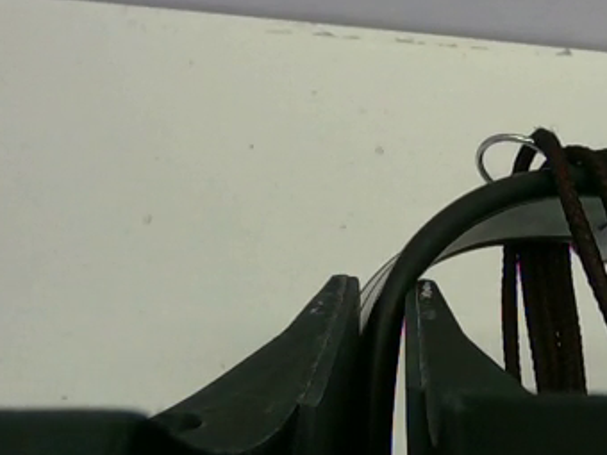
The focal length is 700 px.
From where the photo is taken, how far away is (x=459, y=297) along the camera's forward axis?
46.2cm

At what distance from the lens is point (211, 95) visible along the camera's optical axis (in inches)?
22.67

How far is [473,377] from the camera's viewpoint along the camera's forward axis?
0.291 feet

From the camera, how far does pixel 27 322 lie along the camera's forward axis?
44.1cm

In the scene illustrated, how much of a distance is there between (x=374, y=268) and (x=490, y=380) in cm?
38.7

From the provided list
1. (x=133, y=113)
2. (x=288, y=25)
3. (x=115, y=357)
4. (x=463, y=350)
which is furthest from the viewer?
(x=288, y=25)

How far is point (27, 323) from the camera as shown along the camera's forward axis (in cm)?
44.0

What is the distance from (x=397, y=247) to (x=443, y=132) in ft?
0.416

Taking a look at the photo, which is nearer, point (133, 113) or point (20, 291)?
point (20, 291)

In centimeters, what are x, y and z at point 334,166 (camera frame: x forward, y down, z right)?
(53.1, -4.6, 2.5)

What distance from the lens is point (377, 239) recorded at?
0.489 m

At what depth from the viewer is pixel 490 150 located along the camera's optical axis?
1.809 ft

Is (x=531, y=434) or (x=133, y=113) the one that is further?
(x=133, y=113)

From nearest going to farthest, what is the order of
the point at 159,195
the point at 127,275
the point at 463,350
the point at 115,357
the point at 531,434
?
the point at 531,434 < the point at 463,350 < the point at 115,357 < the point at 127,275 < the point at 159,195

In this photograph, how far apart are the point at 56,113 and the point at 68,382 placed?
22.7cm

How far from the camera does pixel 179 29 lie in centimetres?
62.7

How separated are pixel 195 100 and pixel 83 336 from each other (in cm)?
21.7

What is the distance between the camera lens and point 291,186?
0.517 m

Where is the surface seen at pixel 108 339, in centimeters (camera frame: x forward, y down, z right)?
(43.5, 6.7, -11.4)

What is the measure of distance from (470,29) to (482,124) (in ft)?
0.409

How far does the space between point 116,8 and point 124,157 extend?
0.185 meters

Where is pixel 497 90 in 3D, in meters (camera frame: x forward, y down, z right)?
(0.598, -0.122, 0.171)

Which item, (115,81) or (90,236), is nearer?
(90,236)
